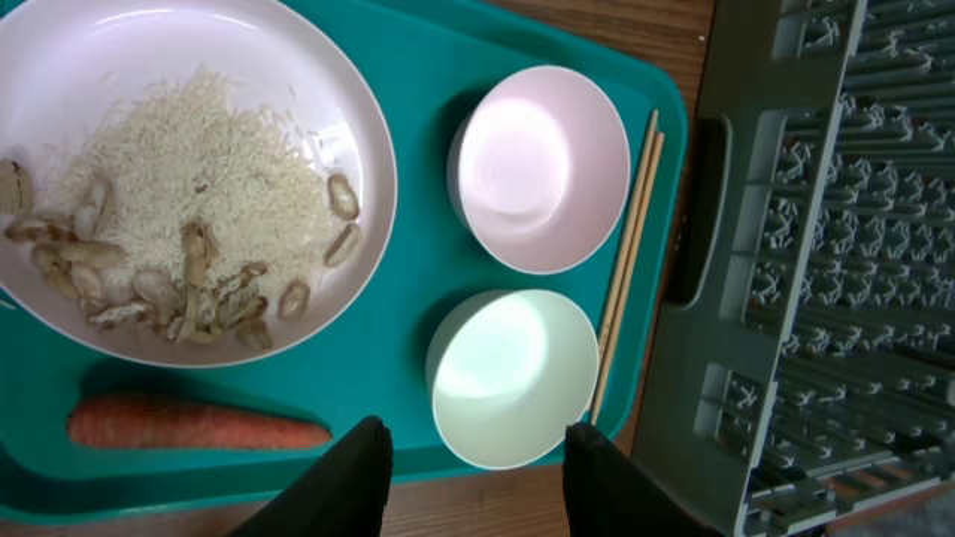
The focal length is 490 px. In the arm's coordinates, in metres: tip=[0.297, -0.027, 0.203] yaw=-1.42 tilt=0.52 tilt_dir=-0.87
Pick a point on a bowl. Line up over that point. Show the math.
Bowl: at (512, 351)
Where the gripper would land: (320, 265)
Gap right in the image ≈ 0.128 m
Gap up in the image ≈ -0.073 m
Image right, in the arm's axes = (cos(yaw), sin(yaw)) = (cos(-1.42), sin(-1.42)) = (0.150, -0.989)
Image up, in the arm's axes = (-sin(yaw), cos(yaw)) = (0.989, 0.150)
Move = gap right × image right + gap up × image up = 0.128 × (0.150, -0.989) + (-0.073) × (0.989, 0.150) = (-0.053, -0.138) m
New position = tip + move = (0.297, -0.027) + (-0.053, -0.138) = (0.244, -0.165) m
Distance to move = √((-0.053)² + (-0.138)²) = 0.148 m
Lined up before the move (within 0.02 m)? 0.148 ≥ 0.02, so no
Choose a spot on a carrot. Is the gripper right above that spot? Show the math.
Carrot: at (117, 419)
Where the gripper would land: (320, 265)
Gap right in the image ≈ -0.100 m
Gap up in the image ≈ -0.065 m
Image right, in the arm's axes = (cos(yaw), sin(yaw)) = (cos(-1.42), sin(-1.42)) = (0.150, -0.989)
Image up, in the arm's axes = (-sin(yaw), cos(yaw)) = (0.989, 0.150)
Move = gap right × image right + gap up × image up = -0.100 × (0.150, -0.989) + (-0.065) × (0.989, 0.150) = (-0.079, 0.089) m
New position = tip + move = (0.297, -0.027) + (-0.079, 0.089) = (0.218, 0.062) m
Distance to move = √((-0.079)² + 0.089²) = 0.119 m
Lined up (within 0.02 m)? 0.119 ≥ 0.02, so no
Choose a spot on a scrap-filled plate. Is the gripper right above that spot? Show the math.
Scrap-filled plate: at (190, 111)
Where the gripper would land: (320, 265)
Gap right in the image ≈ -0.058 m
Gap up in the image ≈ 0.081 m
Image right, in the arm's axes = (cos(yaw), sin(yaw)) = (cos(-1.42), sin(-1.42)) = (0.150, -0.989)
Image up, in the arm's axes = (-sin(yaw), cos(yaw)) = (0.989, 0.150)
Move = gap right × image right + gap up × image up = -0.058 × (0.150, -0.989) + 0.081 × (0.989, 0.150) = (0.071, 0.070) m
New position = tip + move = (0.297, -0.027) + (0.071, 0.070) = (0.368, 0.043) m
Distance to move = √(0.071² + 0.070²) = 0.100 m
Lined up (within 0.02 m)? 0.100 ≥ 0.02, so no
